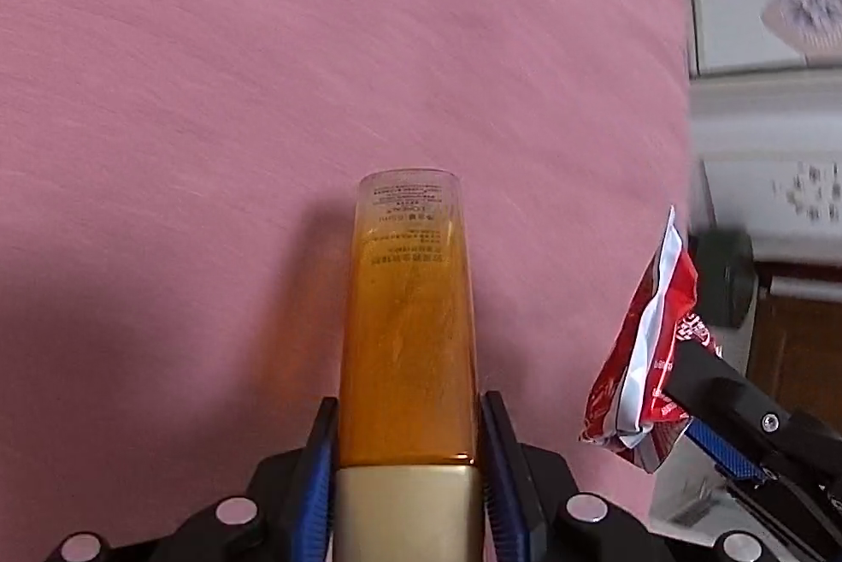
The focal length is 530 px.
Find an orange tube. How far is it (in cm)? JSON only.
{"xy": [409, 344], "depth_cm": 11.4}
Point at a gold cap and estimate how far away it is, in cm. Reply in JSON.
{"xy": [406, 553], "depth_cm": 9.3}
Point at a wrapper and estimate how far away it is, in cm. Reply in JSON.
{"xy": [644, 360], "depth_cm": 13.5}
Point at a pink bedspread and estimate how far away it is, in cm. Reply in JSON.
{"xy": [109, 10], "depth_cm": 12.6}
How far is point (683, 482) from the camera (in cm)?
185.7
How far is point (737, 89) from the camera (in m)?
1.196
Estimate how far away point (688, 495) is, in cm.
183.2
